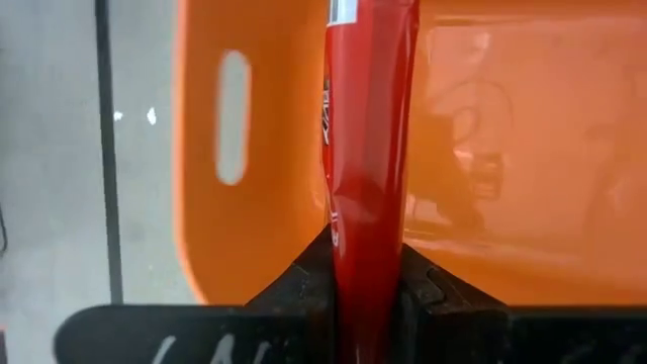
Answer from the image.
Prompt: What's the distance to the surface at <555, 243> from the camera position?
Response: 0.194 m.

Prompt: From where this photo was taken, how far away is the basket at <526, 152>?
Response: 0.189 m.

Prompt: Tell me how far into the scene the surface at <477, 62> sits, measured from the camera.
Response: 0.186 m.

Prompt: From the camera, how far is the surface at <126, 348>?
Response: 0.036 m.

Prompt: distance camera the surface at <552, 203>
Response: 0.190 m.

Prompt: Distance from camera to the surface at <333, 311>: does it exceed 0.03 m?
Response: Yes.

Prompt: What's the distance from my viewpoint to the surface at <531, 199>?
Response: 0.192 m.

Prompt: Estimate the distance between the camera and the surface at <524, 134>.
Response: 0.188 m.

